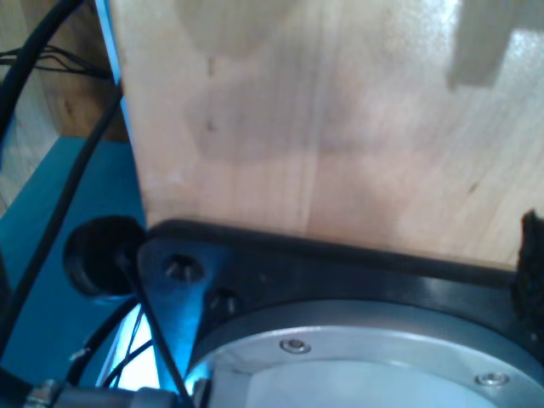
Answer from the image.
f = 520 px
I'd like the distance from the camera to the surface at x=464, y=223. (Unit: m) Format: JSON -> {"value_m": 0.122}
Judging from the image, how far is the surface at x=376, y=147 from the surface at x=243, y=289? (Unit: m) Format: JSON -> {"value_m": 0.057}
Give the 3D distance separating the surface at x=196, y=64 and the surface at x=307, y=231. (Unit: m) Format: JSON -> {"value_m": 0.052}
camera to the surface at x=235, y=280 distance pls
(Unit: m) Format: JSON -> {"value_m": 0.141}
